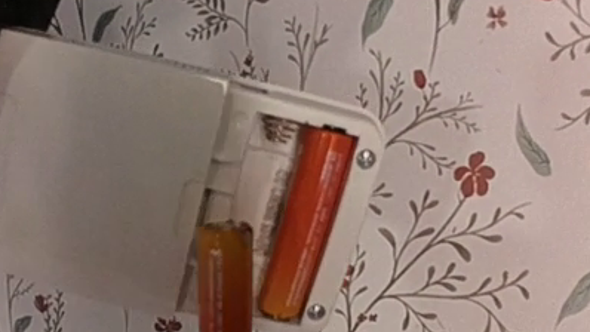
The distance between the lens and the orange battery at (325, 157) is 0.100 m.
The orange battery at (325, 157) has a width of 0.010 m.
